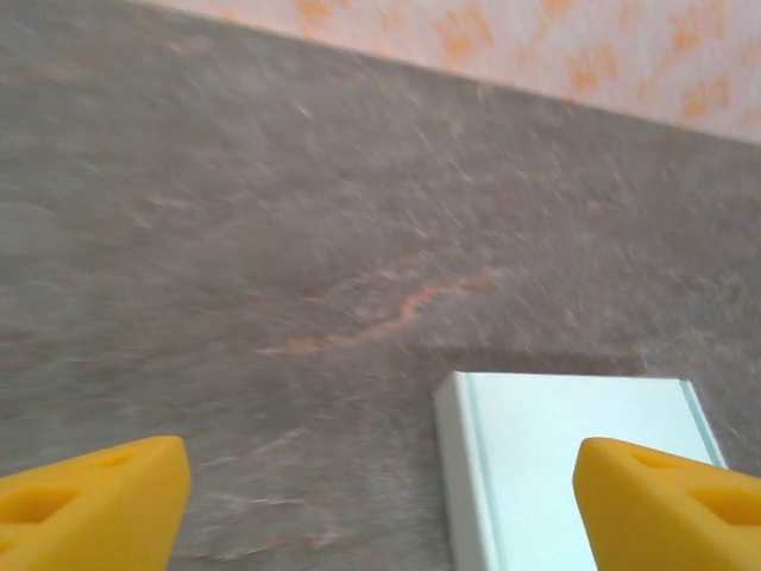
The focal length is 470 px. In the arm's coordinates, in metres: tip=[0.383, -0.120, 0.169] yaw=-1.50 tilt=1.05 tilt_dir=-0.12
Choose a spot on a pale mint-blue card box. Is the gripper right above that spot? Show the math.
Pale mint-blue card box: pixel (511, 431)
Where the gripper would land: (285, 532)
Gap right in the image ~ 0.104 m
Gap up in the image ~ 0.045 m
Image right, in the arm's axes = (cos(yaw), sin(yaw)) = (cos(-1.50), sin(-1.50)) = (0.071, -0.997)
Image up, in the arm's axes = (-sin(yaw), cos(yaw)) = (0.997, 0.071)
Move = gap right * image right + gap up * image up = 0.104 * (0.071, -0.997) + 0.045 * (0.997, 0.071) = (0.052, -0.100) m
Goal = tip + move = (0.383, -0.120) + (0.052, -0.100) = (0.435, -0.220) m
Length of the move = sqrt(0.052**2 + (-0.100)**2) = 0.113 m
Lined up (within 0.02 m)? 0.113 >= 0.02, so no
